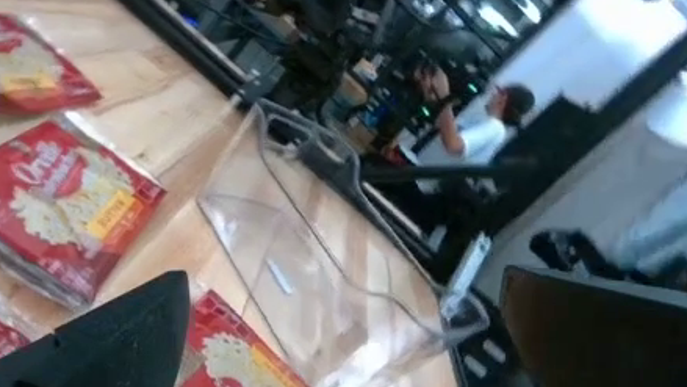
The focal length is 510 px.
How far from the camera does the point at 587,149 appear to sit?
2.510 feet

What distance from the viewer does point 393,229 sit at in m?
0.860

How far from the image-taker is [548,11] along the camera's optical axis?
2993mm

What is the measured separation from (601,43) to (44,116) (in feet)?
10.502

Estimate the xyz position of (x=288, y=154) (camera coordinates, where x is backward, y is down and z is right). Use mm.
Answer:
(-798, -61, -88)

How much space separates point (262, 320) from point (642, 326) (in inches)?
13.01

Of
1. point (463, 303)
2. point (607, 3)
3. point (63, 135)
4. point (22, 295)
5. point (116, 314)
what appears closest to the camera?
point (116, 314)

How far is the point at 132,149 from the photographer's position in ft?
1.398

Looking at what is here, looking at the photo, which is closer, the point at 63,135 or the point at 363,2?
the point at 63,135

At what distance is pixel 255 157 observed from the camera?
0.674 metres

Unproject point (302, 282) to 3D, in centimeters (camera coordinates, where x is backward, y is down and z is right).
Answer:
(-48.3, 8.6, -4.0)

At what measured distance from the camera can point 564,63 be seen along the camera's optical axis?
3010mm

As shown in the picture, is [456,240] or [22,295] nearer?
[22,295]

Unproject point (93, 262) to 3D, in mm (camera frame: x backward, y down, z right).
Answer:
(-289, 41, -150)

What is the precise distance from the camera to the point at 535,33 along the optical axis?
2.998 meters

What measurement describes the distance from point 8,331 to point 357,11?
0.480 metres

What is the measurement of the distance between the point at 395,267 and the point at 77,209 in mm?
514

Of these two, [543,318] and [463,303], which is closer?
[543,318]

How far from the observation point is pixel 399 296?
0.668 meters

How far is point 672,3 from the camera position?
2.874 meters

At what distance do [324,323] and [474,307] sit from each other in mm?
328

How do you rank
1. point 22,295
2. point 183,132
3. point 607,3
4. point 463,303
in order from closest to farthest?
point 22,295 < point 183,132 < point 463,303 < point 607,3

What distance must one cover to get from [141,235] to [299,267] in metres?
0.195
